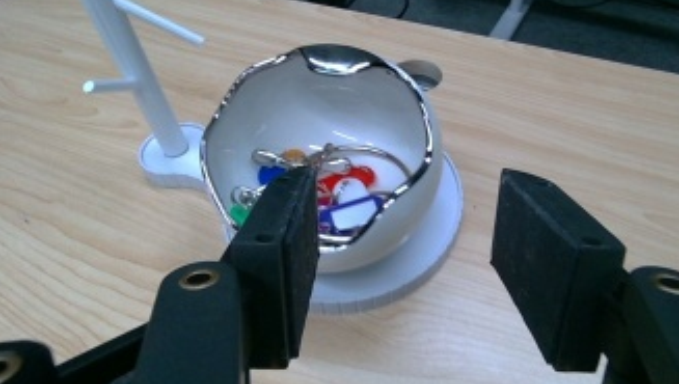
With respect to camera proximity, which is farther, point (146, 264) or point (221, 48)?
point (221, 48)

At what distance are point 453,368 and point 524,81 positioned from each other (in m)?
0.27

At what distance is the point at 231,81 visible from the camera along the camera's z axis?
44.0 centimetres

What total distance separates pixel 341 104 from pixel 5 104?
14.00 inches

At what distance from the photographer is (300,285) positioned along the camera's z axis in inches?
3.38

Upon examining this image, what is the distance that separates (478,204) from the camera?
317 mm

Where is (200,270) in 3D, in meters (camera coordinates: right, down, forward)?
(-0.022, 0.012, 0.073)

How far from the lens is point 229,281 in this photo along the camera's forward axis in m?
0.07

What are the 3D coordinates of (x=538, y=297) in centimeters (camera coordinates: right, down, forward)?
(3.8, 2.0, 8.3)

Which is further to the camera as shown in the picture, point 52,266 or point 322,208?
point 52,266

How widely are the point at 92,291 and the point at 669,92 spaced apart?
477 millimetres

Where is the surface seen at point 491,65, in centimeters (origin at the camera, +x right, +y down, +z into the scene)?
(14.3, -11.9, 41.5)

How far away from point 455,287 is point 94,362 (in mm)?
241

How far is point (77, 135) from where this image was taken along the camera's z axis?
41.4 cm

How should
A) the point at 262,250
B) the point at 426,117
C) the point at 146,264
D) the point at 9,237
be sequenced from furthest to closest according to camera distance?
the point at 9,237 > the point at 146,264 > the point at 426,117 > the point at 262,250

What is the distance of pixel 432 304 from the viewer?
0.27 m

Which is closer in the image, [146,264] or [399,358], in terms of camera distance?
[399,358]

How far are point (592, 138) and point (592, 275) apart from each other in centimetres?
32.3

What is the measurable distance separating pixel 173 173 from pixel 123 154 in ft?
0.24

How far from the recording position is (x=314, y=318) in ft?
0.91

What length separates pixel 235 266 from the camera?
0.07 m

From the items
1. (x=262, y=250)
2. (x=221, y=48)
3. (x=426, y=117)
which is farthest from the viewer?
(x=221, y=48)

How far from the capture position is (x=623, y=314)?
66mm
